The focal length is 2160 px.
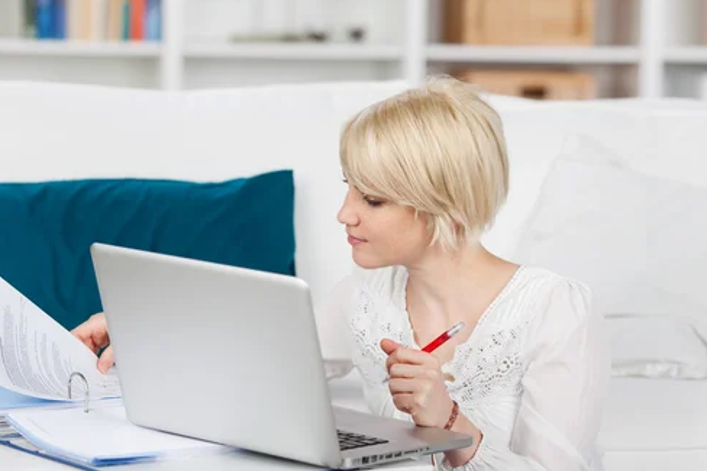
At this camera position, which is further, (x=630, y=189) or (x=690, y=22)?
(x=690, y=22)

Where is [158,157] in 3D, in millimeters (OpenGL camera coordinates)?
(-324, 130, -3584)

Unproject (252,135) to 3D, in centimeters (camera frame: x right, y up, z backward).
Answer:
(-17, 17, -365)

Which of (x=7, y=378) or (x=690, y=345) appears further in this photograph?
(x=690, y=345)

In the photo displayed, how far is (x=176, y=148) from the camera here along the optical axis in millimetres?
3604

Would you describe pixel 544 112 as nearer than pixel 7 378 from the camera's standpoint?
No

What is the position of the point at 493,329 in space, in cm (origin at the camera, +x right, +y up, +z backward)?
(15, -10, -227)

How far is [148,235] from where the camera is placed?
3.28 m

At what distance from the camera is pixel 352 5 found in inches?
262

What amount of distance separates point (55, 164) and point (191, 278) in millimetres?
1893

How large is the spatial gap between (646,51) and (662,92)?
0.28 meters

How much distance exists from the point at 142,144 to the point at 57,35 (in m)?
2.71

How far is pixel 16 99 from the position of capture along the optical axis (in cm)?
365

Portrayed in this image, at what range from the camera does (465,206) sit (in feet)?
7.07

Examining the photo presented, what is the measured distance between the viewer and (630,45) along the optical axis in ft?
21.0

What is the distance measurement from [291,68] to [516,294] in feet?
14.5

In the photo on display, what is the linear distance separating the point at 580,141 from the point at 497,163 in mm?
1528

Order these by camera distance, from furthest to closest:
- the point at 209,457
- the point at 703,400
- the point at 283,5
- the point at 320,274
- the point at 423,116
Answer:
the point at 283,5, the point at 320,274, the point at 703,400, the point at 423,116, the point at 209,457

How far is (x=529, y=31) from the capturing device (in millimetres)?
6178

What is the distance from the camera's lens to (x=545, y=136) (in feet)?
12.2

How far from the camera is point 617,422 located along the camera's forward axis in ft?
9.40

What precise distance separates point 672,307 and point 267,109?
83 cm

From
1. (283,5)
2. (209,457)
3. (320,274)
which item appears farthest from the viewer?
(283,5)
